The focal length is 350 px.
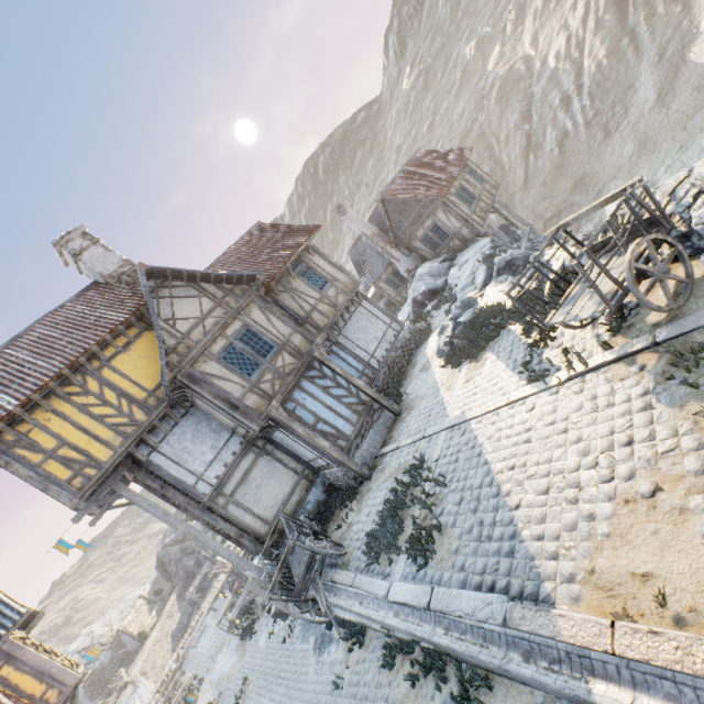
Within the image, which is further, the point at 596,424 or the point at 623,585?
the point at 596,424

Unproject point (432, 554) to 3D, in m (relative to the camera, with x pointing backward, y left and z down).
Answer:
(-6.71, -1.54, 3.87)

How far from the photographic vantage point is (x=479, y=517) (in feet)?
20.6

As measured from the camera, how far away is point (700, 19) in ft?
87.1

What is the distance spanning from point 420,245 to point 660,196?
1636 centimetres

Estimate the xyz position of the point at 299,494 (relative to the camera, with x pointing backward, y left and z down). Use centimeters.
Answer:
(-1316, 195, 532)

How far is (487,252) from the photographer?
51.4 feet

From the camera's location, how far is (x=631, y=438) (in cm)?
472

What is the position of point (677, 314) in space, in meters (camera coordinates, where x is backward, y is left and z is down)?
(-5.32, -4.92, -0.57)

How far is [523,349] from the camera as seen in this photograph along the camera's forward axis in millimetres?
8500

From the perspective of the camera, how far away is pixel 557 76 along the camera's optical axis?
3934cm

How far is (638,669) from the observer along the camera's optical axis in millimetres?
3207

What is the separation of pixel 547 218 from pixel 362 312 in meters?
28.6

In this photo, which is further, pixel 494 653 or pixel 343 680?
pixel 343 680

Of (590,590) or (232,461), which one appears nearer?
(590,590)

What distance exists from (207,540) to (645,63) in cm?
4677

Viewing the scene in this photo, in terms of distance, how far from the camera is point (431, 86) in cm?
7625

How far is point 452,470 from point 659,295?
16.5 feet

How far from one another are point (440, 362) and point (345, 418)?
4.00 m

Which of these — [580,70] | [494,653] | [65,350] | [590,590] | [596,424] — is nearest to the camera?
[590,590]

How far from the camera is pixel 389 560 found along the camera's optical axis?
7.59 meters

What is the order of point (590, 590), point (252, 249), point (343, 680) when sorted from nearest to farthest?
point (590, 590), point (343, 680), point (252, 249)

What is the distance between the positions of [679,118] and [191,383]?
37401mm
